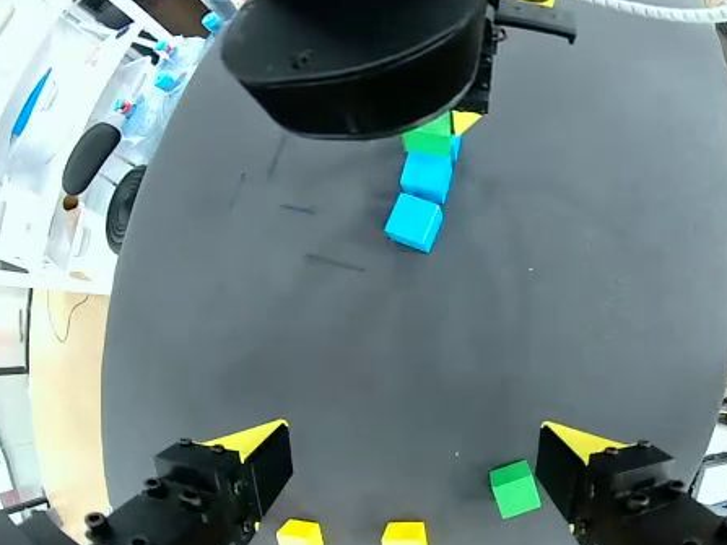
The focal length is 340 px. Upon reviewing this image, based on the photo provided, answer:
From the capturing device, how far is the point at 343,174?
0.29 m

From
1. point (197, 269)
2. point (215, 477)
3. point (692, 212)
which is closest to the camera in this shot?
point (215, 477)

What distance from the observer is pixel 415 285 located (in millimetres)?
255

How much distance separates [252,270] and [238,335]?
60 millimetres

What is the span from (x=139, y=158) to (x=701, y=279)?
5.164 ft

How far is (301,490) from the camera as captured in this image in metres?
0.26

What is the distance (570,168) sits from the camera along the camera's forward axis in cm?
23.1

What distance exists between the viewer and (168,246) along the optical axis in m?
0.34

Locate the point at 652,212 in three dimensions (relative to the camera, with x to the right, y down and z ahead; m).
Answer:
(0.234, -0.057, 0.205)

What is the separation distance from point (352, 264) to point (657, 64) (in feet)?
1.28

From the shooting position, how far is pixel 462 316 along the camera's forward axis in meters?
0.24

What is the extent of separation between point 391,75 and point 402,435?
24.4 centimetres

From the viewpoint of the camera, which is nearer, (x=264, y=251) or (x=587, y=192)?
(x=587, y=192)

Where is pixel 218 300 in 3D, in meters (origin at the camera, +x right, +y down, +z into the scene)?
(-0.139, 0.024, 0.307)

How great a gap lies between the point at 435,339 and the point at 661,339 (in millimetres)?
188

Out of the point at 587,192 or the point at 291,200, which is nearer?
the point at 587,192

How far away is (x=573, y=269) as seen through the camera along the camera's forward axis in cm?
22.1

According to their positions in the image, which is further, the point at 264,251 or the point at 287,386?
the point at 264,251

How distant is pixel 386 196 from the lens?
272 mm

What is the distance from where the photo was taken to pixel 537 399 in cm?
21.5

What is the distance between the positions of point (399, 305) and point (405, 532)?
0.603 ft

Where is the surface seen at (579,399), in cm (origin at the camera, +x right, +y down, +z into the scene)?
(15.9, 9.4, 20.5)

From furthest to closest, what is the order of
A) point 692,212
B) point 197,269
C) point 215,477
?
point 197,269 > point 692,212 > point 215,477
